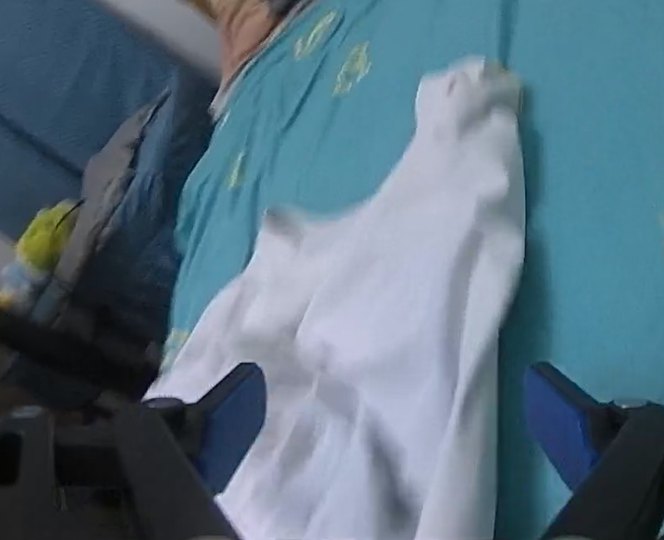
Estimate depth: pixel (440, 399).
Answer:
It's about 27.0 cm away.
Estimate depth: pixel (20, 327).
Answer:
It's about 84.0 cm away.
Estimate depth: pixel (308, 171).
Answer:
It's about 54.3 cm away.
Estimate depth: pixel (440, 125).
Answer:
It's about 33.9 cm away.
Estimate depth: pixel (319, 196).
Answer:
It's about 50.6 cm away.
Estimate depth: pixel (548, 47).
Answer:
It's about 36.4 cm away.
